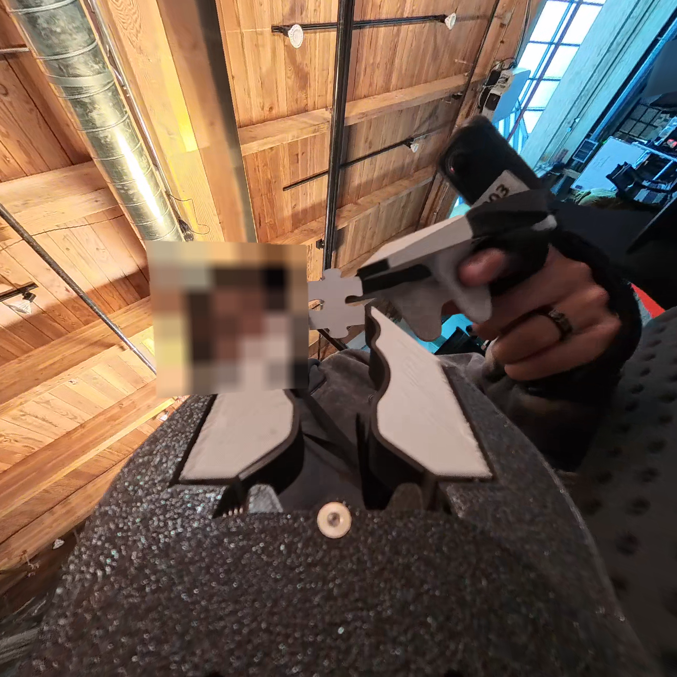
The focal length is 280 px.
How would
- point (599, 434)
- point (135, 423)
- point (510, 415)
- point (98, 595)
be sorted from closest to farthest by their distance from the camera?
point (98, 595), point (599, 434), point (510, 415), point (135, 423)

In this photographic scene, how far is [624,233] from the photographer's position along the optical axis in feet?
3.316

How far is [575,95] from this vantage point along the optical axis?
4.866 metres

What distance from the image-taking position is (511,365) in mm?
198

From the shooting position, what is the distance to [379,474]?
0.075 m

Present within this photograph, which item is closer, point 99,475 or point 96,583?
point 96,583

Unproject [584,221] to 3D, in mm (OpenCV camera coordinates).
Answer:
(969, -460, 1121)

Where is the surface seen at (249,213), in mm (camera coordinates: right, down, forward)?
(-682, -961, 2177)

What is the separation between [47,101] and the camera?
1.659 meters

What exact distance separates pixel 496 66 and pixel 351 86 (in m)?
2.509

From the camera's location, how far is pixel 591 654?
0.038 metres

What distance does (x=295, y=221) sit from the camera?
365.3 centimetres

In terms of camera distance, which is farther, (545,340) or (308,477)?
(308,477)

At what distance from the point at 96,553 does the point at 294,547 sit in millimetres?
36

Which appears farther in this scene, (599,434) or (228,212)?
(228,212)

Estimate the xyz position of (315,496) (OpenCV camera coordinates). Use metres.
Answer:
(-0.025, 0.172, 0.308)

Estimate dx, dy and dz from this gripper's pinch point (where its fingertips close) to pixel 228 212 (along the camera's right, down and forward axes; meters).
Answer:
(-0.821, -0.925, 1.972)

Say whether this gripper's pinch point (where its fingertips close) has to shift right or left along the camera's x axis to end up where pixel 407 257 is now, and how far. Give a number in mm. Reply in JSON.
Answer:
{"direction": "right", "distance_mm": 36}

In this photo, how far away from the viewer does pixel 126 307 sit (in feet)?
9.306

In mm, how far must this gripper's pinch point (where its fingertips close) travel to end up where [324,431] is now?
250

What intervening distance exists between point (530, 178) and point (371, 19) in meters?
3.766

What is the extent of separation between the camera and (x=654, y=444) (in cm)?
16.4

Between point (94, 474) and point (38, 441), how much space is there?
1.204 metres

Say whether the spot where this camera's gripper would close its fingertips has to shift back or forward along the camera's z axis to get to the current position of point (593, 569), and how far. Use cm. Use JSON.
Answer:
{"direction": "back", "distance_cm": 10.4}

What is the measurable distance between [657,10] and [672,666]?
7507 millimetres

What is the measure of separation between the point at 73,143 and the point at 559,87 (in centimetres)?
713.2

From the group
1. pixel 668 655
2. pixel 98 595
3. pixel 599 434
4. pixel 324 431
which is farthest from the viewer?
pixel 324 431
